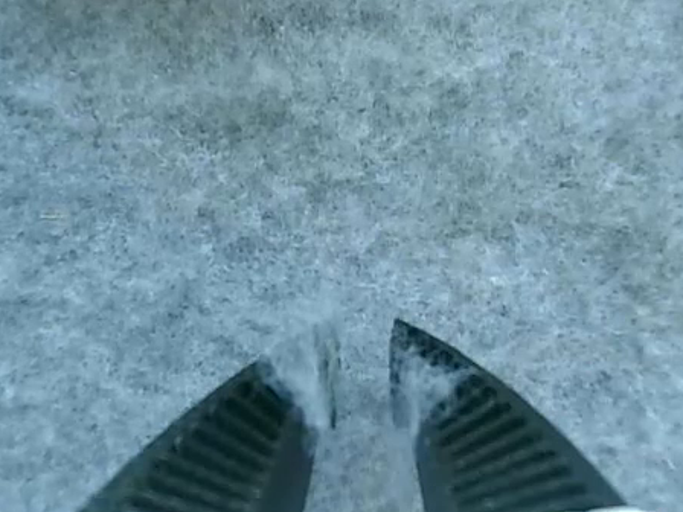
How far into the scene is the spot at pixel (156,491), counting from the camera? Looks like 8.6 cm.
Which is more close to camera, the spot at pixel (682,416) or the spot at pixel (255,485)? The spot at pixel (255,485) is nearer.
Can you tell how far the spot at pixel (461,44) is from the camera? 13.6 cm, roughly.
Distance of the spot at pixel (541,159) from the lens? Close to 13.3 cm.
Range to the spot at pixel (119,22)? It's 14.5 cm away.
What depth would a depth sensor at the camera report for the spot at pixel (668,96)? It's about 13.0 cm away.
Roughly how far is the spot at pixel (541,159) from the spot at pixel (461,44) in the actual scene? 2.8 cm
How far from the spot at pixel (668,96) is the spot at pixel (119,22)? Looks like 11.2 cm.
